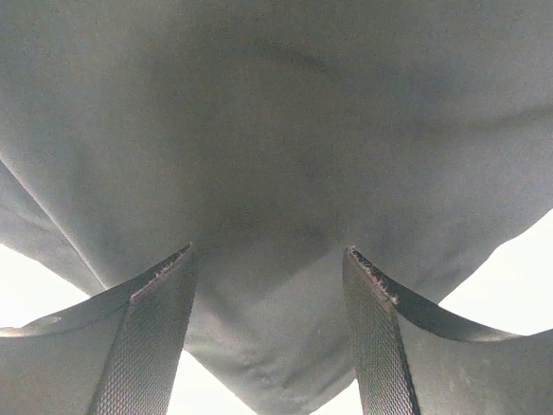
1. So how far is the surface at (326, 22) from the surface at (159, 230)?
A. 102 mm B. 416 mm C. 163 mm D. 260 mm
A. 102 mm
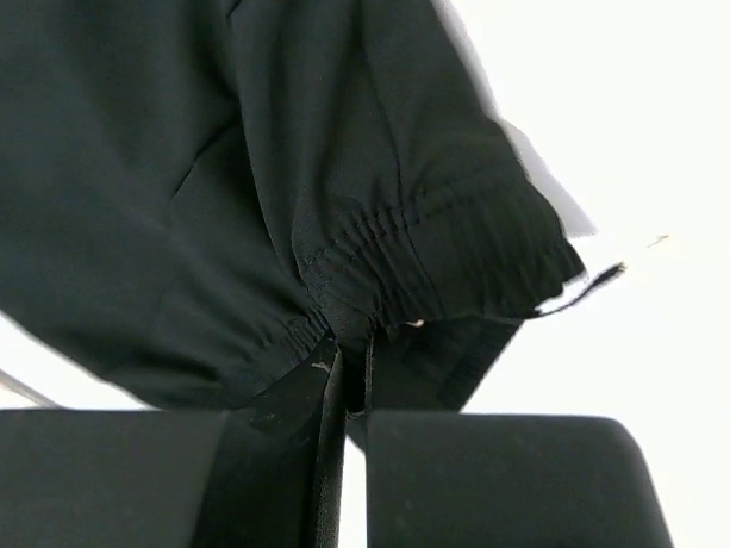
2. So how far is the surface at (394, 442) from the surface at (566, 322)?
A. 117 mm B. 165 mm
B. 165 mm
